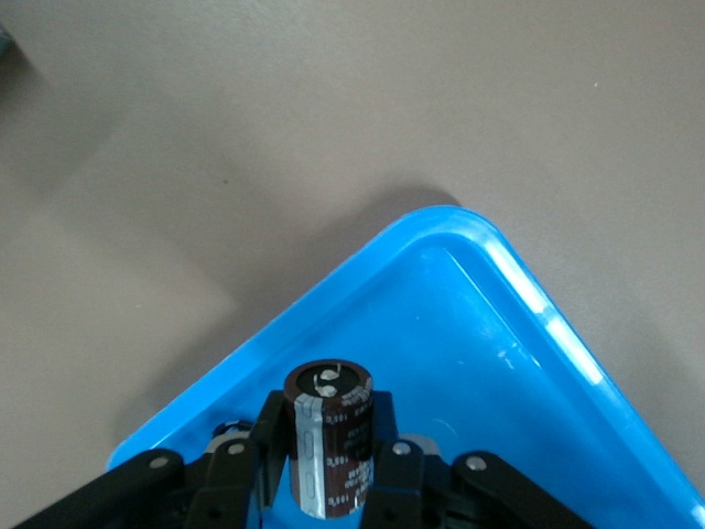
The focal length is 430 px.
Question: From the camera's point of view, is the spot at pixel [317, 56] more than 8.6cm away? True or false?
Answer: true

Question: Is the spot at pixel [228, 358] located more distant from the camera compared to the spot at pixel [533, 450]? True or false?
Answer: false

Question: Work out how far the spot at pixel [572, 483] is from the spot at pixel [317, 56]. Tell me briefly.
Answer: About 28.7cm apart.

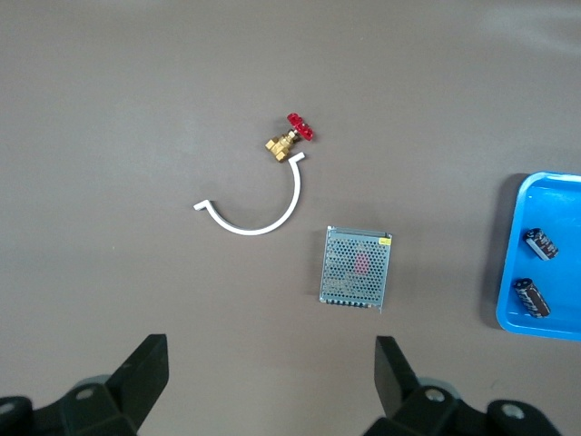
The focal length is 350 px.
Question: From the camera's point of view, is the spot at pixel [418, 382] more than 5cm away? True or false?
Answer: true

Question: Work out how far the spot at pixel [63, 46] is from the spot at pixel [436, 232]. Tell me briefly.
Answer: About 69.0cm apart.

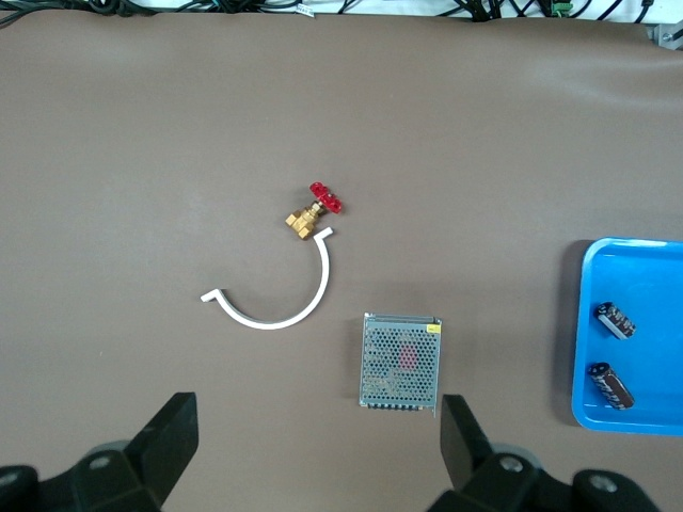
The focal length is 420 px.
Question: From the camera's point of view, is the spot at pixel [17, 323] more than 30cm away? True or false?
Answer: true

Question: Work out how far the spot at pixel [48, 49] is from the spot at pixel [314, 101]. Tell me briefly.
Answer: About 37.3cm apart.

